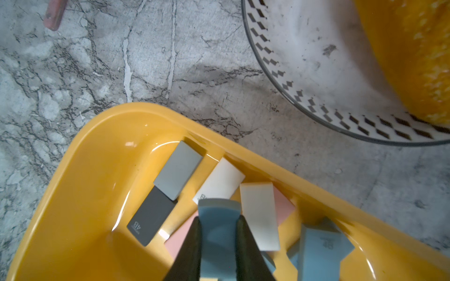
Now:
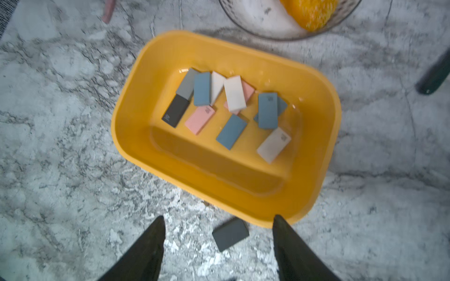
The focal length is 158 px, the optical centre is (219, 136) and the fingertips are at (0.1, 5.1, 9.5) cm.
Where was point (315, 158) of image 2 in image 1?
out of view
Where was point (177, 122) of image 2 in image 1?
[151, 238]
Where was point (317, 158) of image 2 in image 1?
out of view
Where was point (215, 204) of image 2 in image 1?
out of view
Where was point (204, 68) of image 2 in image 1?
[206, 146]
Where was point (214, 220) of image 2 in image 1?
out of view
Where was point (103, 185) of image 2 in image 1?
out of view
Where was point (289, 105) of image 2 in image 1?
[355, 248]
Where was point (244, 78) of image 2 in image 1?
[280, 184]
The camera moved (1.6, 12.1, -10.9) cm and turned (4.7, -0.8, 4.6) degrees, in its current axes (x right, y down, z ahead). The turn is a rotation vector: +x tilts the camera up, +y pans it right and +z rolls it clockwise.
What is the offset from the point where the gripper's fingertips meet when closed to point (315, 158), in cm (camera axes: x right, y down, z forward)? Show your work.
In image 1: out of view, so can't triangulate
Estimated depth ~ 16.9 cm
Right of the camera ~ 10.3 cm
Down from the camera ~ 2.2 cm
Offset = (right, down, depth) - fingertips = (10.3, 2.2, 16.9) - (0.1, 5.1, 9.5) = (10.2, -2.9, 7.4) cm
Between the fingers? no
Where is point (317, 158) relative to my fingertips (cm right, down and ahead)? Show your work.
In image 1: out of view, so can't triangulate
Estimated depth ~ 16.7 cm
Right of the camera = (x - centre x) * depth / focal length = (317 - 219) * 16.7 / 158 = 10.4 cm
Down from the camera = (y - centre y) * depth / focal length = (158 - 136) * 16.7 / 158 = 2.3 cm
Offset = (right, down, depth) - fingertips = (10.4, 2.3, 16.7) - (0.1, 5.1, 9.5) = (10.3, -2.8, 7.2) cm
Between the fingers? no
